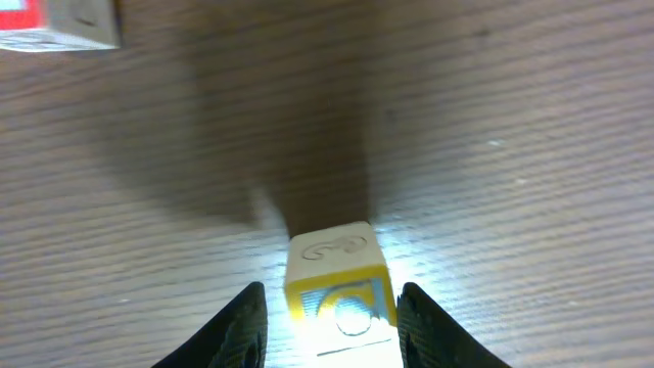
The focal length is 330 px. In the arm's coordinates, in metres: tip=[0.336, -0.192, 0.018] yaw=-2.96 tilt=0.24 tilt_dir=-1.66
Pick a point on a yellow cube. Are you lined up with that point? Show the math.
Yellow cube: at (340, 296)
Going straight down, the gripper lands at: (326, 302)
Offset right in the picture ≈ 0.003 m
Offset up in the picture ≈ 0.005 m
Picture right, in the arm's axes = (cos(yaw), sin(yaw)) = (cos(-2.96), sin(-2.96)) = (-0.984, -0.181)
Picture up, in the arm's axes = (-sin(yaw), cos(yaw)) = (0.181, -0.984)
Move = offset right × picture right + offset up × picture up = 0.003 × (-0.984, -0.181) + 0.005 × (0.181, -0.984) = (-0.002, -0.005) m
Target = tip + move = (0.336, -0.192) + (-0.002, -0.005) = (0.334, -0.197) m
Distance to move = √((-0.002)² + (-0.005)²) = 0.005 m
Lined up (within 0.02 m)? 0.005 < 0.02, so yes
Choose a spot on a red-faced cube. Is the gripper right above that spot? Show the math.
Red-faced cube: at (56, 24)
Going straight down, the gripper lands at: (326, 302)
Offset right in the picture ≈ -0.063 m
Offset up in the picture ≈ 0.073 m
Picture right, in the arm's axes = (cos(yaw), sin(yaw)) = (cos(-2.96), sin(-2.96)) = (-0.984, -0.181)
Picture up, in the arm's axes = (-sin(yaw), cos(yaw)) = (0.181, -0.984)
Move = offset right × picture right + offset up × picture up = -0.063 × (-0.984, -0.181) + 0.073 × (0.181, -0.984) = (0.075, -0.060) m
Target = tip + move = (0.336, -0.192) + (0.075, -0.060) = (0.411, -0.252) m
Distance to move = √(0.075² + (-0.060)²) = 0.096 m
Lined up (within 0.02 m)? 0.096 ≥ 0.02, so no
